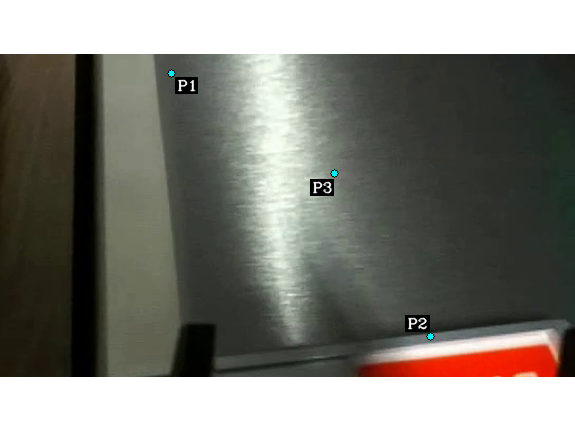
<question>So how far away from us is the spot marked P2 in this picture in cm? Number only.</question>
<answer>29.7</answer>
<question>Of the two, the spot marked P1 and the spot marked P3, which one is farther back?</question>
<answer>spot marked P1</answer>
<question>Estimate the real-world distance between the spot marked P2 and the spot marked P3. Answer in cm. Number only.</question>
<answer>10.4</answer>
